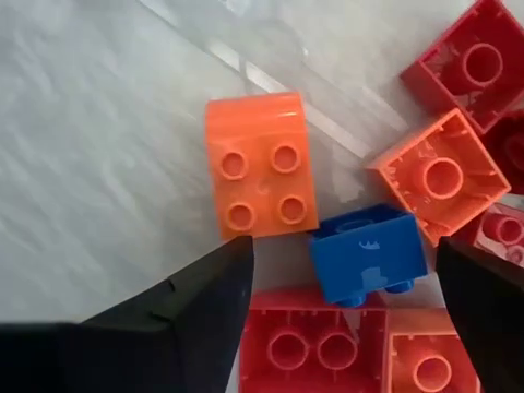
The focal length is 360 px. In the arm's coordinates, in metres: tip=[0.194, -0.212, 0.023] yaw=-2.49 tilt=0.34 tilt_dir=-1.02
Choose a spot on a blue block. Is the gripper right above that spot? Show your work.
Blue block: pixel (368, 254)
Going straight down, the gripper lands at: (344, 256)
Offset right in the picture ≈ 0.006 m
Offset up in the picture ≈ 0.002 m
Picture right, in the arm's axes = (cos(yaw), sin(yaw)) = (cos(-2.49), sin(-2.49)) = (-0.795, -0.606)
Picture up, in the arm's axes = (-sin(yaw), cos(yaw)) = (0.606, -0.795)
Move = offset right · picture right + offset up · picture up = 0.006 · (-0.795, -0.606) + 0.002 · (0.606, -0.795) = (-0.004, -0.005) m
Goal = tip + move = (0.194, -0.212) + (-0.004, -0.005) = (0.190, -0.217) m
Length of the move = √((-0.004)² + (-0.005)²) = 0.006 m
Lined up (within 0.02 m)? 0.006 < 0.02, so yes
